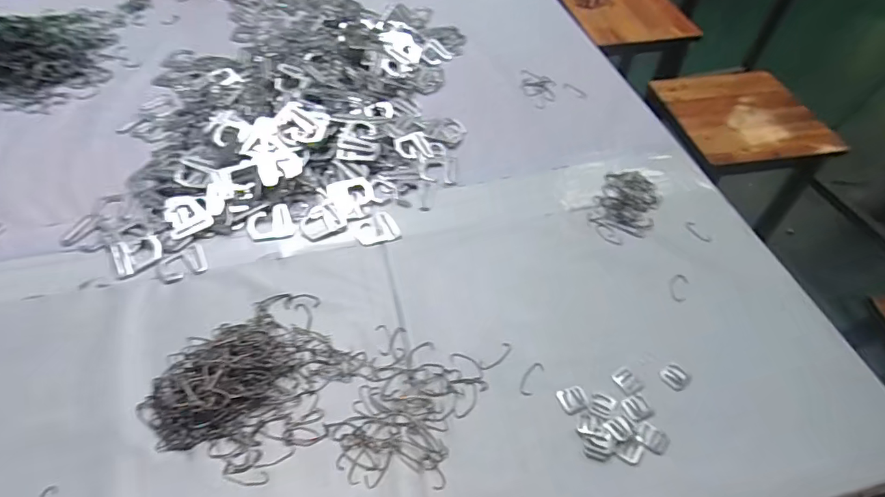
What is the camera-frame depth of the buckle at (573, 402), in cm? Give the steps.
Edges: (560, 404), (586, 395)
Real size across the view ≈ 2.7 cm
Apparent size = √((586 - 560)² + (404 - 395)²) = 28 px
Focal length ≈ 480 px
Distance from the camera = focal length · real size / apparent size = 480 · 2.7 / 28 = 46.3 cm
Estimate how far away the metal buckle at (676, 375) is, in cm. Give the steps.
Edges: (664, 366), (686, 388)
Real size across the view ≈ 3.1 cm
Apparent size = √((686 - 664)² + (388 - 366)²) = 31 px
Distance from the camera = focal length · real size / apparent size = 480 · 3.1 / 31 = 48.0 cm
